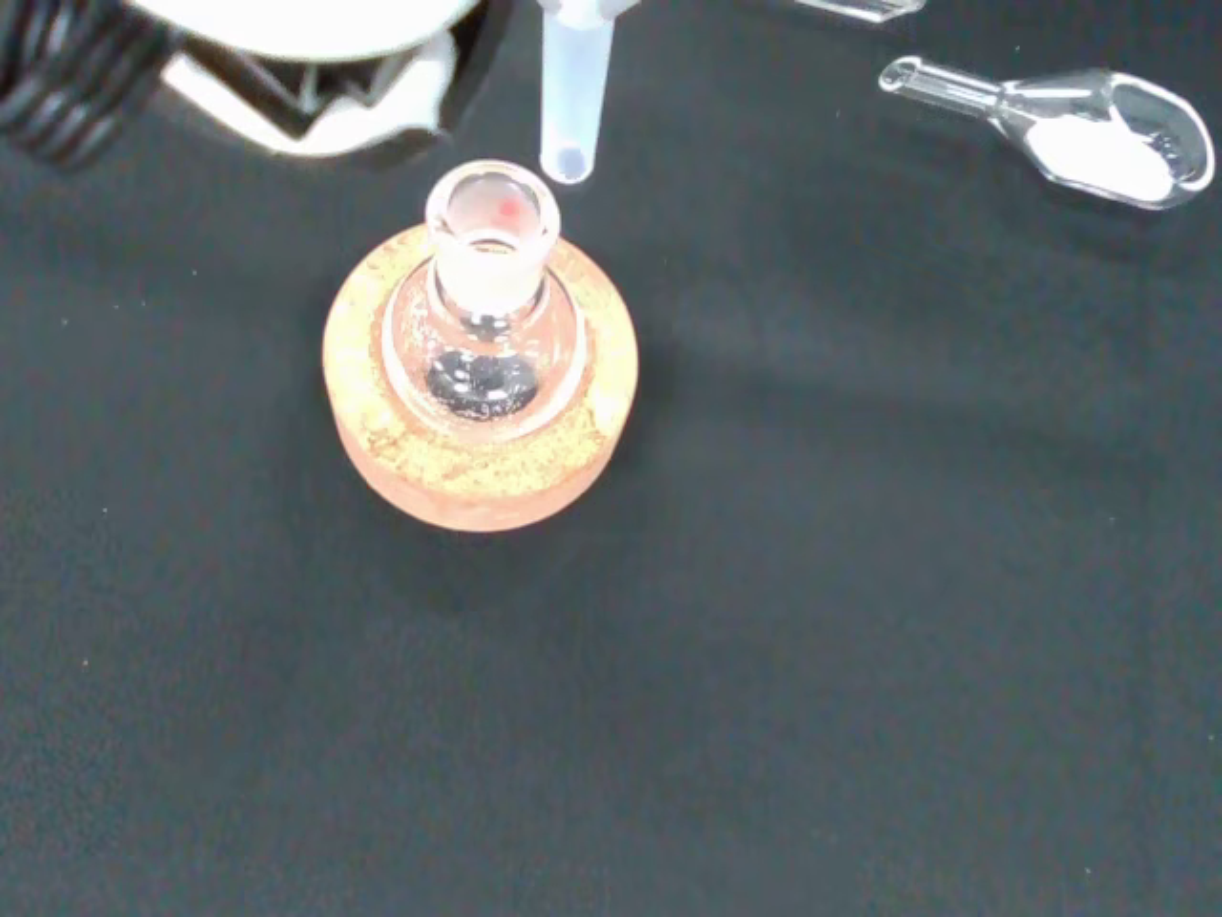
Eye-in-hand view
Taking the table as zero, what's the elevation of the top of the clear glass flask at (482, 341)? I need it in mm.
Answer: 90
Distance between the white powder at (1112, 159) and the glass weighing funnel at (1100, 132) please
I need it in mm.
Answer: 9
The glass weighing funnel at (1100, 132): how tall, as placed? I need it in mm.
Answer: 23
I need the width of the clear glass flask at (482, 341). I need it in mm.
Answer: 43
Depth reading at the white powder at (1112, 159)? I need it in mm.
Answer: 366
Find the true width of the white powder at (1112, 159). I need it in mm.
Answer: 19
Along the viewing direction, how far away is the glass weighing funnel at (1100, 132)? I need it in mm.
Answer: 363
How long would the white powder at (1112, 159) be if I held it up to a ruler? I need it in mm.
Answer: 49
